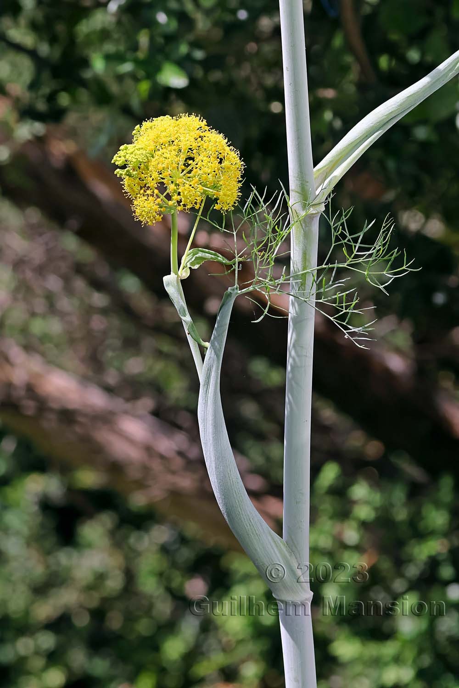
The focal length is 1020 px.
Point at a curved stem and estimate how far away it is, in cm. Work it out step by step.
Location: (191, 236)
Endpoints: (179, 274), (205, 196)
Apparent span = sqrt((205 - 179)**2 + (274 - 196)**2) = 82 px
Actual span ~ 4.9 cm
Depth = focal length * actual span / apparent span = 1020 * 4.9 / 82 = 61.0 cm
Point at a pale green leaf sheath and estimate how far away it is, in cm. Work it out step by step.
Location: (230, 479)
Endpoints: (225, 295), (277, 598)
Apparent span = sqrt((277 - 225)**2 + (598 - 295)**2) = 307 px
Actual span ~ 18.0 cm
Depth = focal length * actual span / apparent span = 1020 * 18.0 / 307 = 59.8 cm
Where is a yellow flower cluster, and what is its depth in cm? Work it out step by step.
Location: (178, 167)
Endpoints: (116, 170), (243, 166)
Apparent span = sqrt((243 - 116)**2 + (170 - 166)**2) = 127 px
Actual span ~ 7.4 cm
Depth = focal length * actual span / apparent span = 1020 * 7.4 / 127 = 59.4 cm
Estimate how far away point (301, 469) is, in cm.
61.0
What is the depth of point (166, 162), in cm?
59.5
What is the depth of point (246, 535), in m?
0.600
